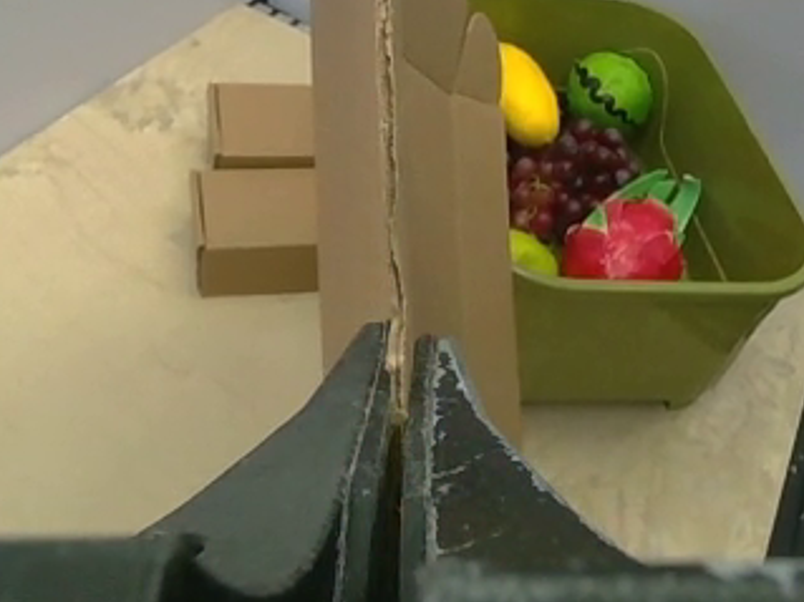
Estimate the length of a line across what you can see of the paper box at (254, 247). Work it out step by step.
Actual span ≈ 10.4 cm
Endpoints: (254, 170), (254, 293)
Span in the image = 293 − 170 = 123 px
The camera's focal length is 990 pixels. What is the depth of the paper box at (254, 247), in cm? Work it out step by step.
Depth = focal length × actual span ÷ span in the image = 990 × 10.4 ÷ 123 = 83.7 cm
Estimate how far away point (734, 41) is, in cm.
94.4
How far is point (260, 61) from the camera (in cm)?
103.0
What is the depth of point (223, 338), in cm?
75.3
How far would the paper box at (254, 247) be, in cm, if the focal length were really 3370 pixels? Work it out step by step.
Depth = focal length × actual span ÷ span in the image = 3370 × 10.4 ÷ 123 = 284.9 cm
